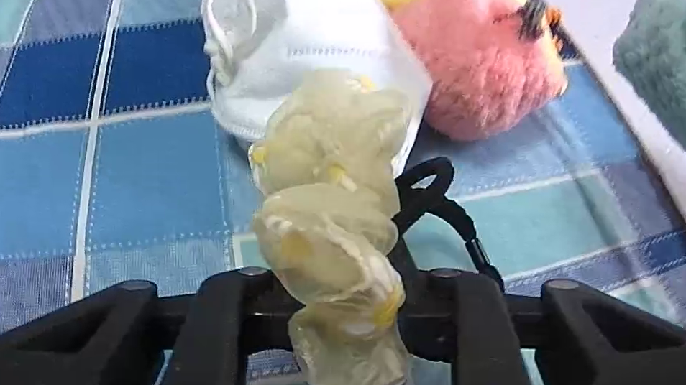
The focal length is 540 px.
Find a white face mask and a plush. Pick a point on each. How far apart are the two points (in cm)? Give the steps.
White face mask: at (275, 28), depth ≈ 20.4 cm
Plush: at (491, 54), depth ≈ 19.8 cm
Difference across the image ≈ 8.3 cm
Depth difference = 20.4 - 19.8 = 0.6 cm
Distance = √(difference across the image² + depth difference²) = √(8.3² + 0.6²) = 8.3 cm
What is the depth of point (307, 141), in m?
0.142
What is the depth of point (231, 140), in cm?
23.0
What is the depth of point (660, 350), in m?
0.064
